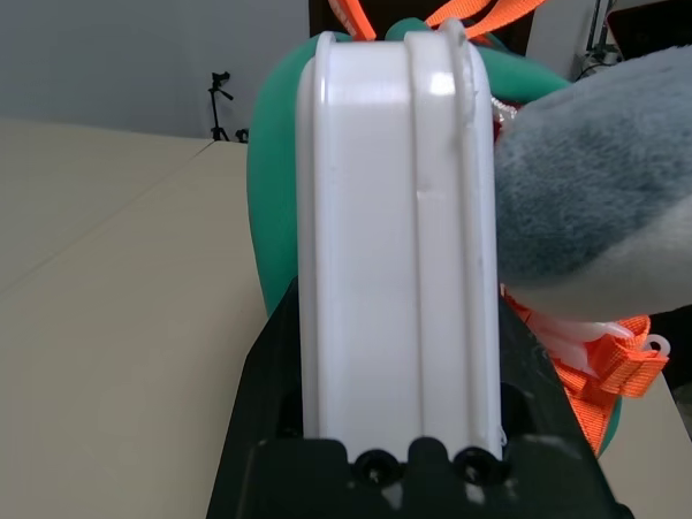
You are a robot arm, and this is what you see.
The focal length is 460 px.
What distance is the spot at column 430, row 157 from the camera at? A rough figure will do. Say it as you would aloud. Seventy millimetres.
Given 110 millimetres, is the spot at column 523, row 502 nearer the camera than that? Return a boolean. True
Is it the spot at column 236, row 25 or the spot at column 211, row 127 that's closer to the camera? The spot at column 236, row 25.
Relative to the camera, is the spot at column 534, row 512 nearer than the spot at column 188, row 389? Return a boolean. True
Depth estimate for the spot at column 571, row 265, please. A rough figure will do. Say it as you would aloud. One hundred nine millimetres.
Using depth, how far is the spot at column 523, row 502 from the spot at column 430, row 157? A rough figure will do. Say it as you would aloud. Forty-nine millimetres.
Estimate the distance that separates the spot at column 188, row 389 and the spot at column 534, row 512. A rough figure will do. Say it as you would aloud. Three hundred twenty-two millimetres.
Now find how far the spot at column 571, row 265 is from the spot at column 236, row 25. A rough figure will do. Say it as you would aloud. Two thousand four hundred twelve millimetres.
